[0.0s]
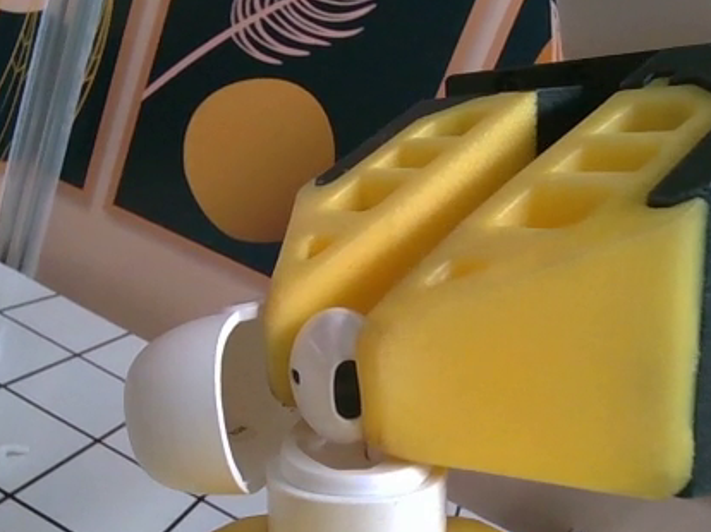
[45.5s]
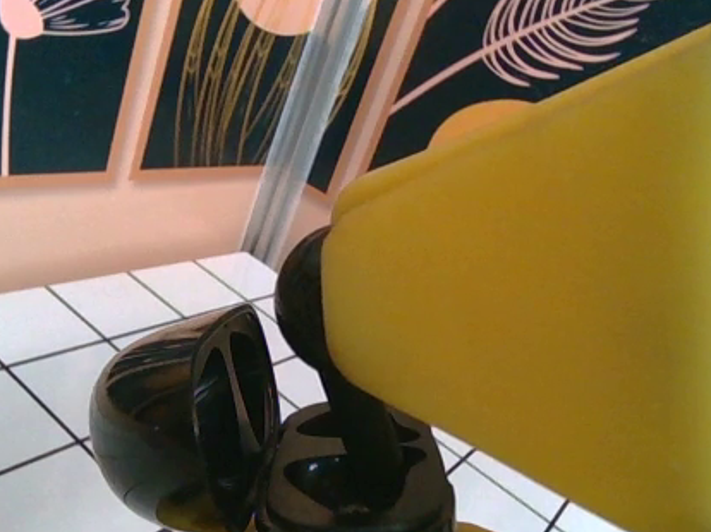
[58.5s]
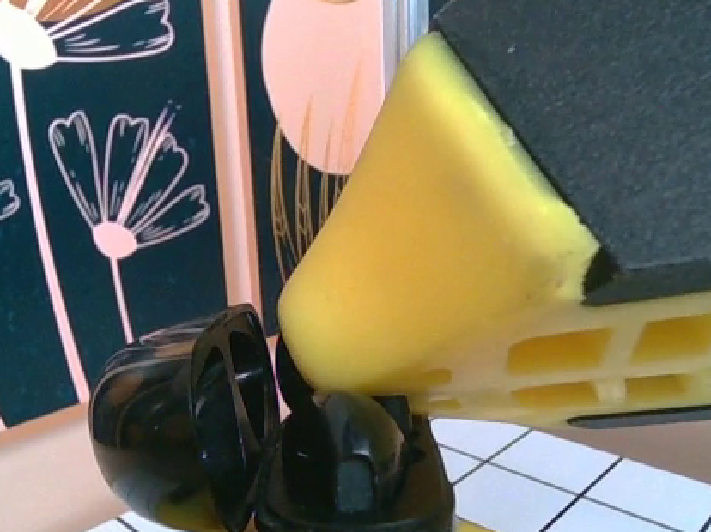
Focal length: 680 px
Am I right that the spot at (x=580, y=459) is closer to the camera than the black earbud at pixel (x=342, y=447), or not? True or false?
false
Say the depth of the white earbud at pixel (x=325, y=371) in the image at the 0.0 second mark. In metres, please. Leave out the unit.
0.074
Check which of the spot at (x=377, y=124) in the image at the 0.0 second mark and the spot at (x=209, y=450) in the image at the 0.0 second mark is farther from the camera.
spot at (x=377, y=124) in the image at the 0.0 second mark
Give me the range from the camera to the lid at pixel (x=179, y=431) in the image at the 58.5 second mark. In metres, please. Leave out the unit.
0.060
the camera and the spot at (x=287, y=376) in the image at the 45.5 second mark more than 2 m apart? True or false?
false
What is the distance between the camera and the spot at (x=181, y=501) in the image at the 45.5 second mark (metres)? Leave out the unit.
0.076
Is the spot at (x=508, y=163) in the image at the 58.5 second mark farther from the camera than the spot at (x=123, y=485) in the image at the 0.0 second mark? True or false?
false
